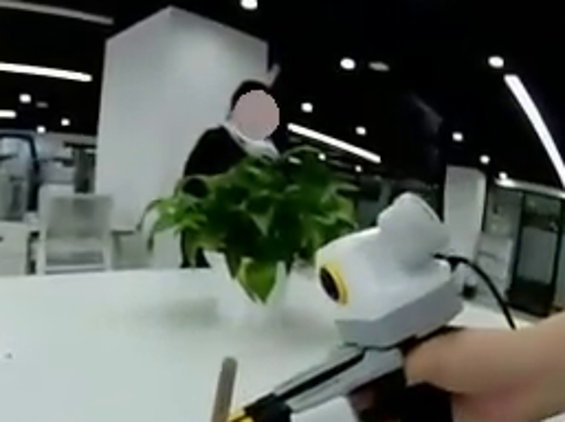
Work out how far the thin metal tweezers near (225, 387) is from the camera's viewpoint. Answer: 24.7 cm
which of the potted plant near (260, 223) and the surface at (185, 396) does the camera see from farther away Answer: the potted plant near (260, 223)
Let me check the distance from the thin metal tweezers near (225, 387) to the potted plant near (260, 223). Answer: 50.4 cm
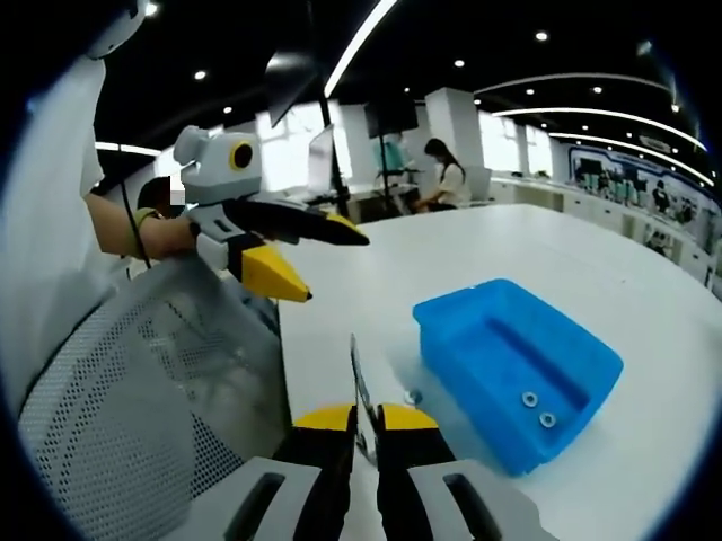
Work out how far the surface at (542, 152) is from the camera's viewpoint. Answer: 413.3 cm
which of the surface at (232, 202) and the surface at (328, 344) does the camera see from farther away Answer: the surface at (328, 344)
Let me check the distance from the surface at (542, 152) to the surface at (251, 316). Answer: 708.9 cm
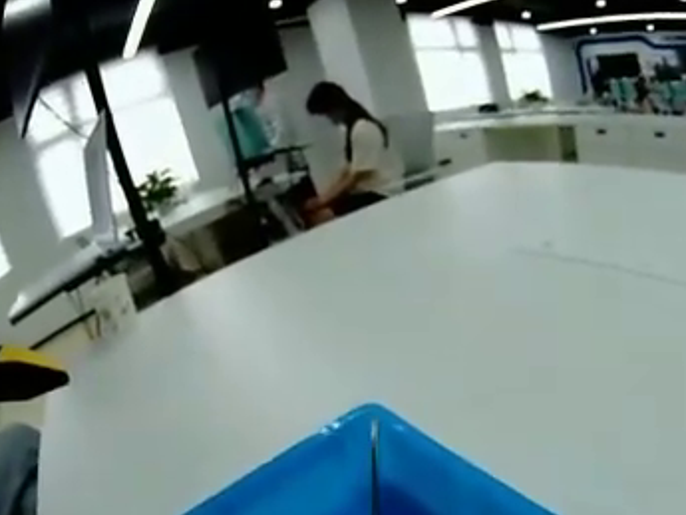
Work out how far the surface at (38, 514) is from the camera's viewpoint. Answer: 23.2 cm
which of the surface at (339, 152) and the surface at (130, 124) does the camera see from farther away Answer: the surface at (130, 124)
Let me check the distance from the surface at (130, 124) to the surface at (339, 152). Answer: 259.1 cm
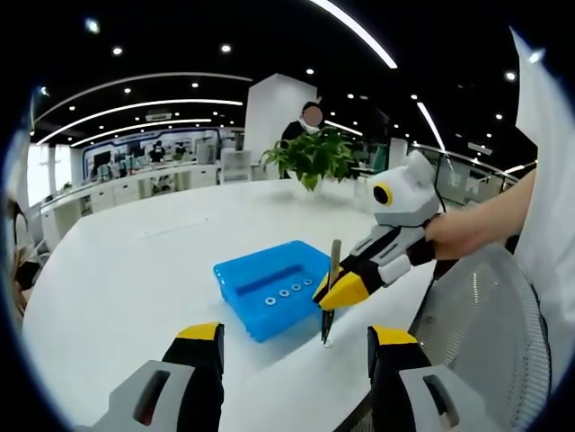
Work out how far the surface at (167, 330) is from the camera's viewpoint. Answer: 18.7 cm
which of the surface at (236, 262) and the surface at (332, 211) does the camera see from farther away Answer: the surface at (332, 211)
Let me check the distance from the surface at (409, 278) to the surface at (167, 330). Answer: 44.1 cm
